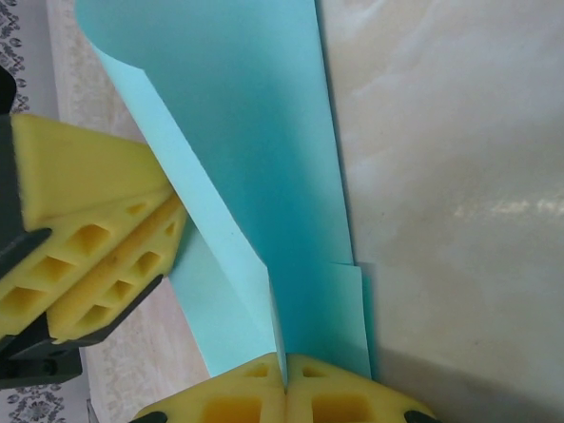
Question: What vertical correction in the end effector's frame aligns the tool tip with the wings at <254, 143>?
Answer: Up by 2.1 inches.

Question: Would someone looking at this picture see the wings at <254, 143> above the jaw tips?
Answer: Yes.

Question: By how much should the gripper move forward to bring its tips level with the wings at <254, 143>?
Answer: 0.8 inches.

